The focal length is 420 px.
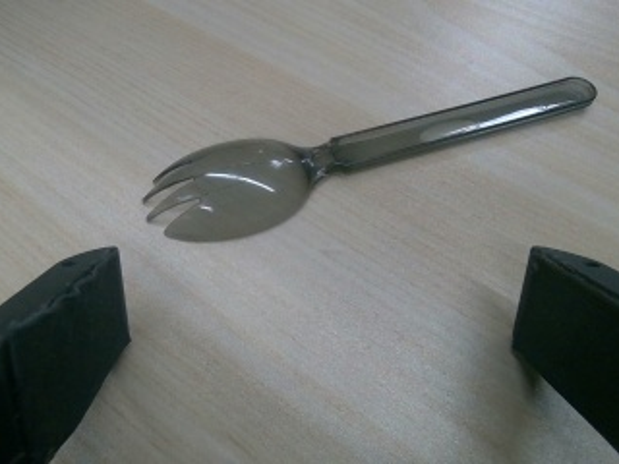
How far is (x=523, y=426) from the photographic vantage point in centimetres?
9.6

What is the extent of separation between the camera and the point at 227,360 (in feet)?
0.32

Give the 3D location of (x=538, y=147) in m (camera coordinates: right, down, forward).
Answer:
(0.069, -0.026, 0.132)

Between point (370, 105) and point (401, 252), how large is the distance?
0.169ft

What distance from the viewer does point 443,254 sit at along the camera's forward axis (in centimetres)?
11.4

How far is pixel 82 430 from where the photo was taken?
0.288 ft

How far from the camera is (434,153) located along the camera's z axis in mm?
129

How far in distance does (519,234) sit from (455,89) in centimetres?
5.4

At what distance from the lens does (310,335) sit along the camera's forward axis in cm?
10.1

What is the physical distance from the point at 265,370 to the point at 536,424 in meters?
0.06

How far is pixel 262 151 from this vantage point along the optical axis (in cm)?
12.3

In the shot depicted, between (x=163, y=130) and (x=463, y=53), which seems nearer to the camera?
(x=163, y=130)

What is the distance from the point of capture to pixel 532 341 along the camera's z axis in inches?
3.27

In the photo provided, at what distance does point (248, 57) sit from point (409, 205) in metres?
0.07

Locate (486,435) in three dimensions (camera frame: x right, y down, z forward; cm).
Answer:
(3.8, 4.5, 9.4)

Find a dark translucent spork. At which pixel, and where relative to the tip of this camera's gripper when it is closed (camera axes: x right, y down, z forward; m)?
(258,190), offset (-0.015, -0.018, 0.005)

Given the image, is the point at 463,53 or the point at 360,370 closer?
the point at 360,370

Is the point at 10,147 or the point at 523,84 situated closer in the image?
the point at 10,147
